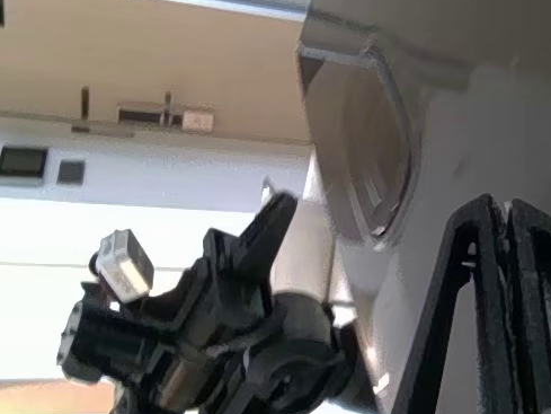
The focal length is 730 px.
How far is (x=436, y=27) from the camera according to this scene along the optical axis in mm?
206

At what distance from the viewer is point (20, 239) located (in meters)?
2.307

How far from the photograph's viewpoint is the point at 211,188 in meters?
2.335

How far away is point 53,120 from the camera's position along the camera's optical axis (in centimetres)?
250.0

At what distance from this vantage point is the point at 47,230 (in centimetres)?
228.8

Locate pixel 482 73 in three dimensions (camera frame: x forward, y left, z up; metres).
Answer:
(0.181, -0.052, 0.034)

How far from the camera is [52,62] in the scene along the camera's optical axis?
240.3cm

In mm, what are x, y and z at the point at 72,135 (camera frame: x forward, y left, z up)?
(2455, 603, 213)

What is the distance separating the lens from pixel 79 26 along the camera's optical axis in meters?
2.340

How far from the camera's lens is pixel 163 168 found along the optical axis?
238.7cm

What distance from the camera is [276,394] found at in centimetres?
57.9

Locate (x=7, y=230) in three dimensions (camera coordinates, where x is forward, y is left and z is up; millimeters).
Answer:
(2287, 742, -74)
